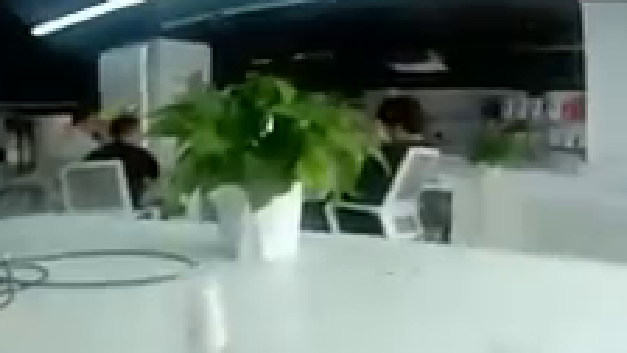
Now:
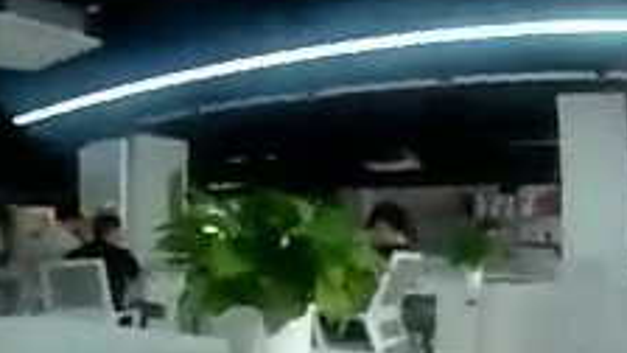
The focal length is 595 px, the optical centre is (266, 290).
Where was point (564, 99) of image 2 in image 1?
[587, 5]
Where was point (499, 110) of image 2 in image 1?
[524, 15]
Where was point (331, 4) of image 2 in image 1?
out of view
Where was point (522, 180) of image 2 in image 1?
[549, 86]
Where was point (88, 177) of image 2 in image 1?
[108, 83]
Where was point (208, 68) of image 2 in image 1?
out of view
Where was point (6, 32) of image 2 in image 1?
out of view
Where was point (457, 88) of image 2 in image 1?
out of view
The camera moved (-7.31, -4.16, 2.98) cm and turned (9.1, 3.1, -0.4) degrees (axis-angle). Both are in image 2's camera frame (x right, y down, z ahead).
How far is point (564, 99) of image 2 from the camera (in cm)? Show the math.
Match in image 1: (587, 5)
Lens distortion: too large to triangulate
Depth by eye ≈ 453.1 cm
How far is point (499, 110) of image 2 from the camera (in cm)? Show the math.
Match in image 1: (524, 15)
Lens distortion: too large to triangulate
Depth by eye ≈ 486.7 cm
